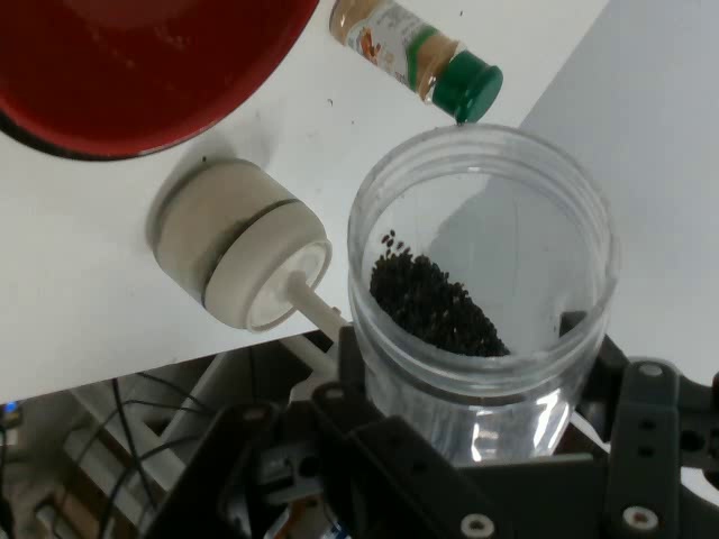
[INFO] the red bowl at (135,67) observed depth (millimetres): 254
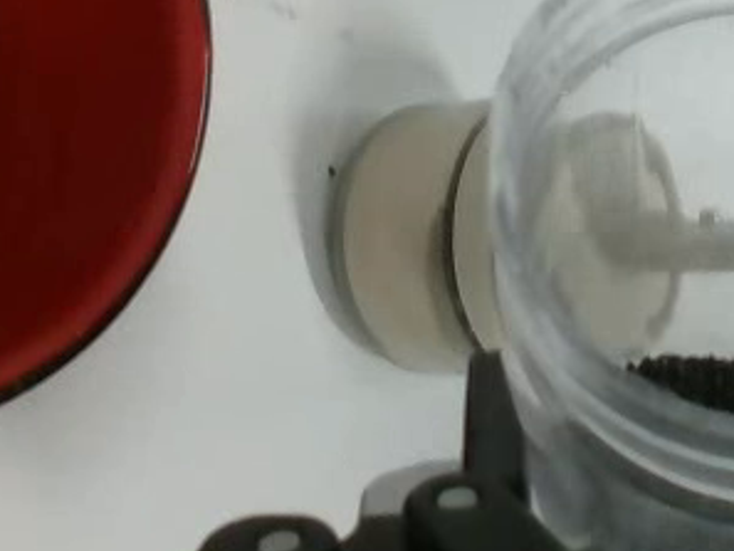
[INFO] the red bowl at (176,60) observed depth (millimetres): 323
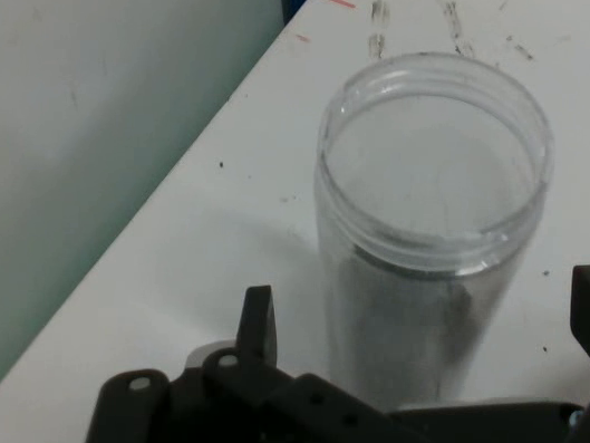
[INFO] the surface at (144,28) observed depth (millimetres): 537
